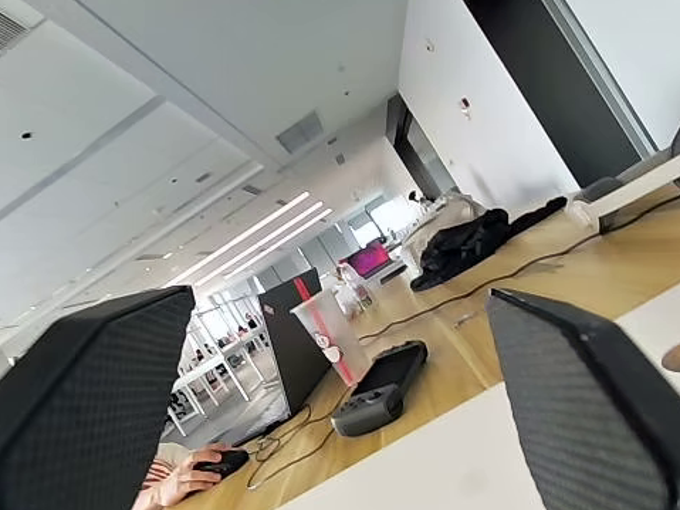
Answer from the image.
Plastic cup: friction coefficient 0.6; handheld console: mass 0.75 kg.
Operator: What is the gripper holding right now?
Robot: Nothing
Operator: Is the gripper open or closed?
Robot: The gripper is open.
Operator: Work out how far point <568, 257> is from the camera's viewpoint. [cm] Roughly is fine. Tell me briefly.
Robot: Its depth is about 70 cm.
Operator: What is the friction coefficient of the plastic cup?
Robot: 0.6
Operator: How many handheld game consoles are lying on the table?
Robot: There is one handheld game console on the table.
